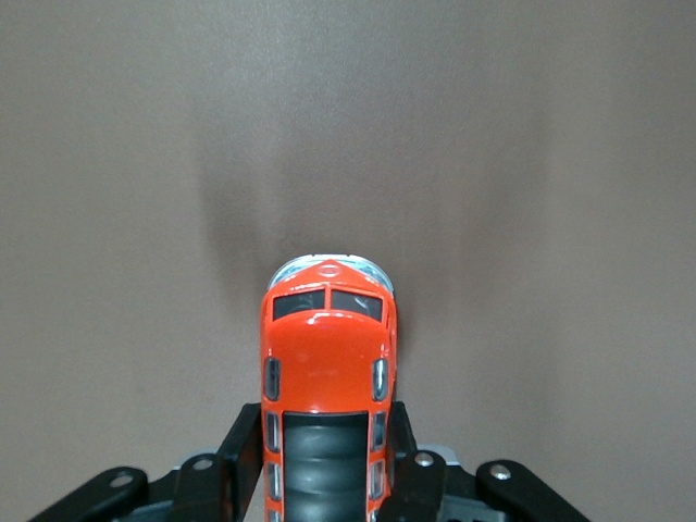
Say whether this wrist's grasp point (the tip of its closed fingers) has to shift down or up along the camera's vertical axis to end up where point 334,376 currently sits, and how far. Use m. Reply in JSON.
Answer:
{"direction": "up", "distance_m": 0.028}

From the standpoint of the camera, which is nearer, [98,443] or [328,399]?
[328,399]

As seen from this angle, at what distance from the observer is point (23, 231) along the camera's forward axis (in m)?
0.166

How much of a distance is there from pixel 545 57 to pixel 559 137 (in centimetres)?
3.0

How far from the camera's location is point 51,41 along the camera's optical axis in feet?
0.508

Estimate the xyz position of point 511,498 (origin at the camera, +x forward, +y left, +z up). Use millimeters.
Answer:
(97, -37, -54)

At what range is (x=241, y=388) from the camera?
0.178 metres

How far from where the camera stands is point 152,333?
17.4 cm

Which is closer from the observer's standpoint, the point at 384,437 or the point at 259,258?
the point at 384,437

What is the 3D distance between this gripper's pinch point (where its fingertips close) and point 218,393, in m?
0.049

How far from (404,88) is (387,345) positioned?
96 mm

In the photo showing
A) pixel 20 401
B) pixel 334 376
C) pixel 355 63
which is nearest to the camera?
pixel 334 376

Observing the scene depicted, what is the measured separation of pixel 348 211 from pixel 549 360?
0.106 meters

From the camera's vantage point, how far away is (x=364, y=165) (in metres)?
0.164

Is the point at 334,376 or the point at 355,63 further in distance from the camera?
the point at 355,63

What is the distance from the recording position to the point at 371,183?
16.5 cm

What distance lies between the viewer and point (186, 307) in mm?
172

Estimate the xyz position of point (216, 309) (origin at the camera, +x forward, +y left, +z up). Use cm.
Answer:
(17.2, 5.5, -1.8)

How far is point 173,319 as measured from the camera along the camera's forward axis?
0.567 ft

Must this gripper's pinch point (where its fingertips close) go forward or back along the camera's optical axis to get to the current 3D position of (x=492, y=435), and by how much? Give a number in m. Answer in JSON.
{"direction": "forward", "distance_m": 0.019}

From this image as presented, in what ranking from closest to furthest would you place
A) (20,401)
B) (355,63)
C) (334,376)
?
(334,376) → (355,63) → (20,401)

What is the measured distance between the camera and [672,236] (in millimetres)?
170

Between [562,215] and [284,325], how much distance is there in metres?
0.118

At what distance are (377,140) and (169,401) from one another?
5.47 inches

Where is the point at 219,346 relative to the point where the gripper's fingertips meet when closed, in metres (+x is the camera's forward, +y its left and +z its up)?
(0.011, 0.045, 0.029)

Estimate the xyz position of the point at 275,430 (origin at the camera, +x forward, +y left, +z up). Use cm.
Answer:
(13.4, 2.4, -5.2)
